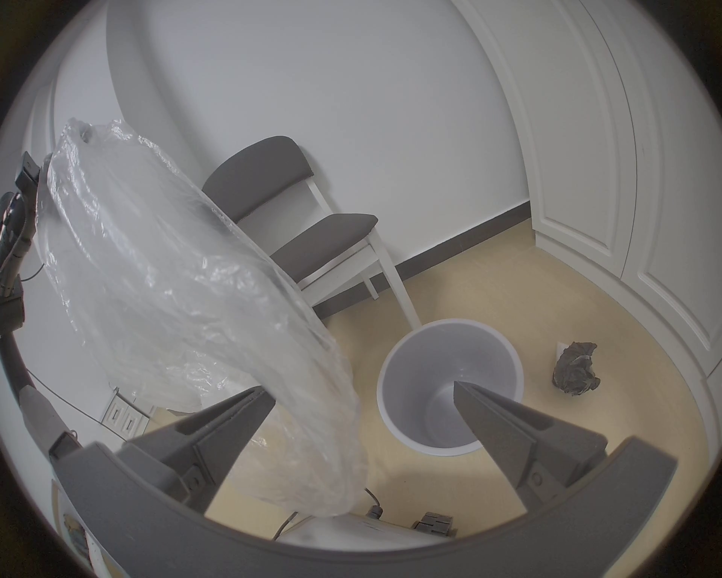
quick check: the spot at <433, 204> or the spot at <492, 321> closer to cam?
the spot at <492, 321>

What's the 3D distance the spot at <423, 374> to the spot at <465, 272>? Roughly is fine.
526 mm

Guess how far the spot at <430, 432> is from the lens. Roughly is fine.
388 mm

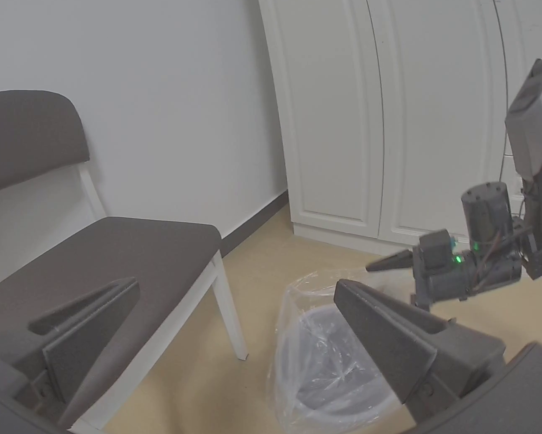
quick check: the spot at <75, 172> or the spot at <302, 181> closer to cam?
the spot at <75, 172>

What's the 3D distance the spot at <125, 207> to the spot at <75, 172>? Roughly is fine.
193 mm

Guess how far the spot at <125, 207> is from the lens. Roughly is fine.
583 mm

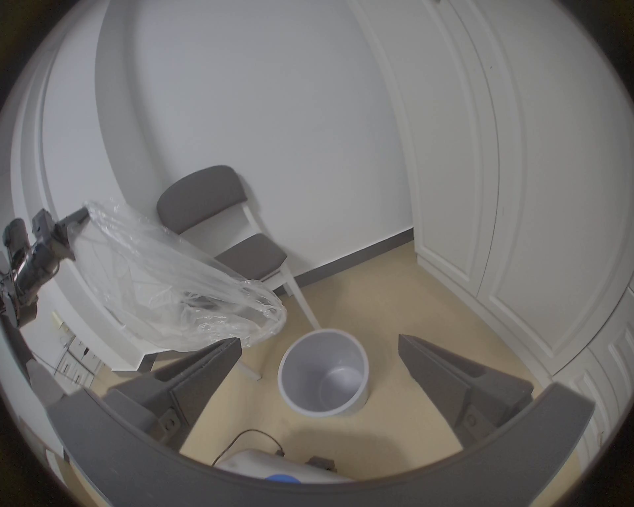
quick check: the spot at <411, 395> or the spot at <205, 196> closer to cam?
the spot at <411, 395>

What's the 3D distance the spot at <427, 147> to the spot at <205, 196>? Roughly is fine.
860 mm

Guess how far the spot at <292, 325> is from the lens. Roughly is fine.
808 mm

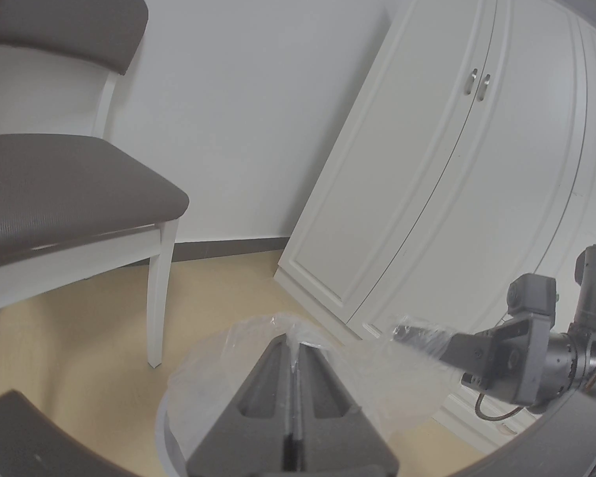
quick check: the spot at <411, 266> or the spot at <294, 265> closer to cam?
the spot at <411, 266>

What's the 3D distance the spot at <135, 193> to the spot at <371, 246>? Roughly is fine.
660 mm

Guess how far the spot at <433, 283> is from the lens. Roughly is fine.
562 mm

